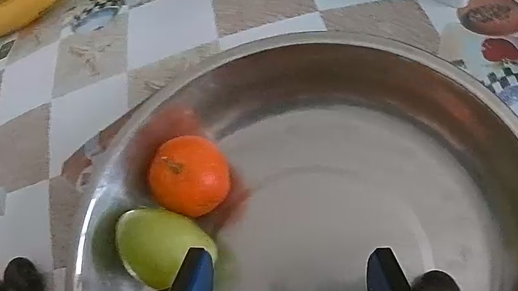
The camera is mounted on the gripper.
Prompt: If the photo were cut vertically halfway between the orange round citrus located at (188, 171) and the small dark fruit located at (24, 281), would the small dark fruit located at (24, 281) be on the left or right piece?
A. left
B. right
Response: A

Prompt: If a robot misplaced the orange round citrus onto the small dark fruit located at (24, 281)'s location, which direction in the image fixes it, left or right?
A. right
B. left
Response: A

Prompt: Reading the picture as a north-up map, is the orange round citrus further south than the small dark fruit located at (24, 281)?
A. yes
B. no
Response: B

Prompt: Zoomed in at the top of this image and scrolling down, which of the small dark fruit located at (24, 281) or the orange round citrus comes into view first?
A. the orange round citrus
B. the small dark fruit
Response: A

